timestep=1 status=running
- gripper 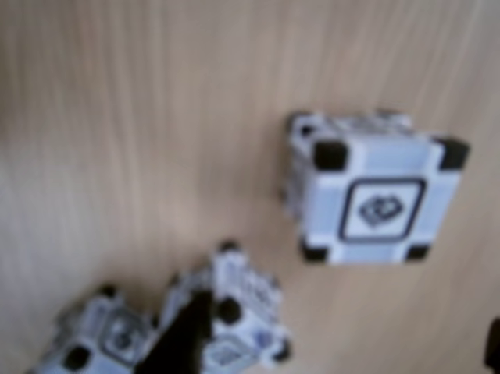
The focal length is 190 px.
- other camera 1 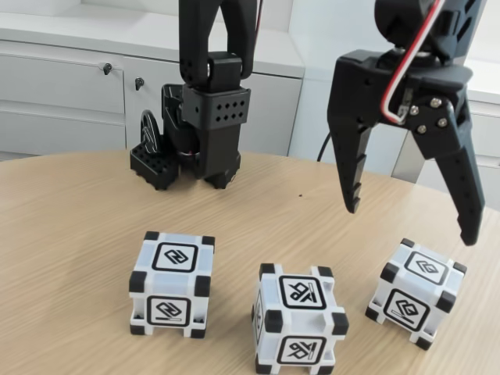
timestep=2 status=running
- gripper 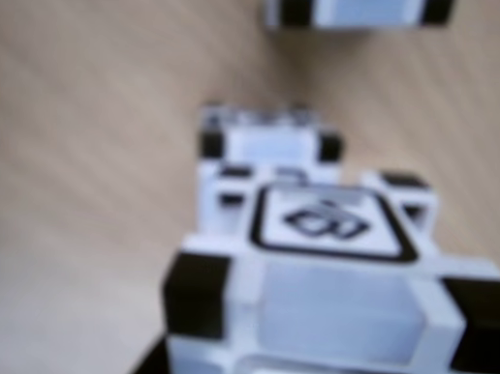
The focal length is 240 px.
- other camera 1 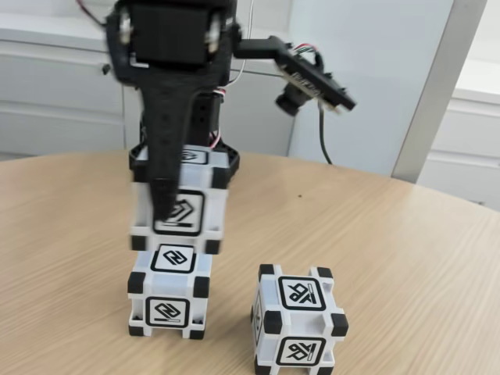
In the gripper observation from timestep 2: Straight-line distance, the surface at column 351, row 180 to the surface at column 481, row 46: 9.4 cm.
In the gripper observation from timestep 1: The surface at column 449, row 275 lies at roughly 15.6 cm from the camera.
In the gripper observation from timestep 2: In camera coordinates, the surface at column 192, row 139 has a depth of 15.7 cm.
